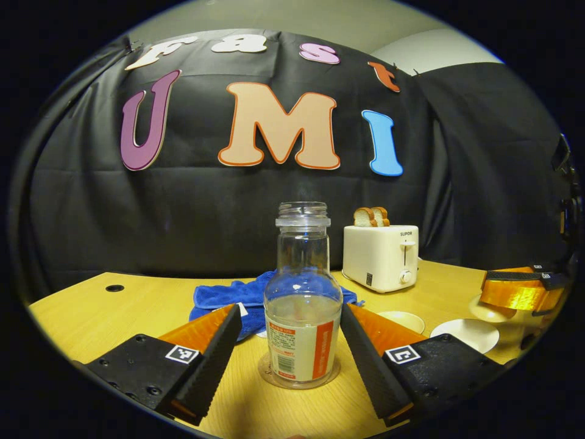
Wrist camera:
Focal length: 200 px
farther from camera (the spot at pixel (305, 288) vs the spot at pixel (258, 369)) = The spot at pixel (258, 369).
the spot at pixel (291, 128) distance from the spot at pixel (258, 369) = 58 centimeters.
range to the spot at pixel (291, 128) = 49 centimeters.
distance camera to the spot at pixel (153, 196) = 39 centimeters.
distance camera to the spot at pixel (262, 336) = 22 centimeters.
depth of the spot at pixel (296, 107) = 50 centimeters.
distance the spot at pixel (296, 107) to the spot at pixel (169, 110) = 38 centimeters.
